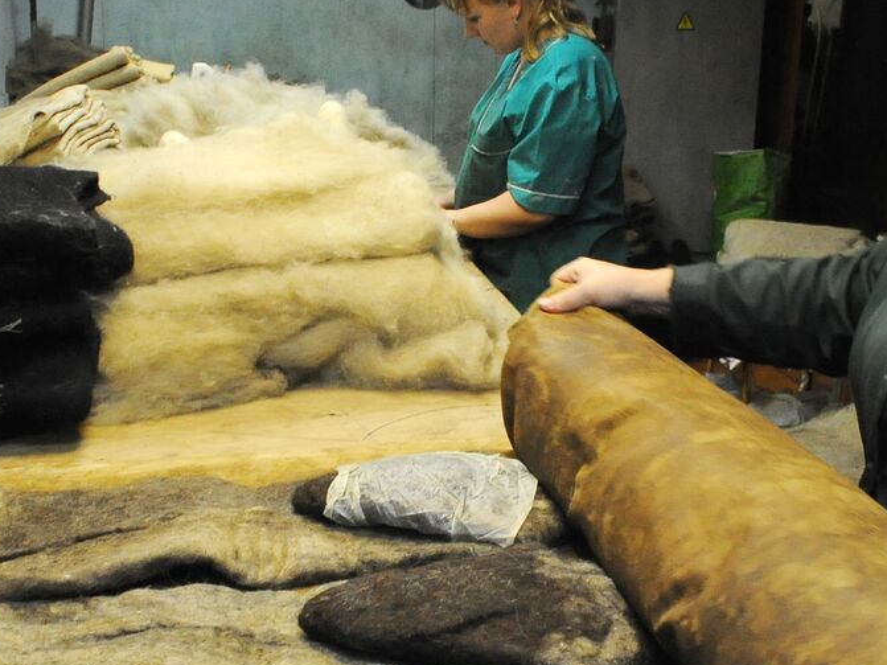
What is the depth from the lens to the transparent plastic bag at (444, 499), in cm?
160.4
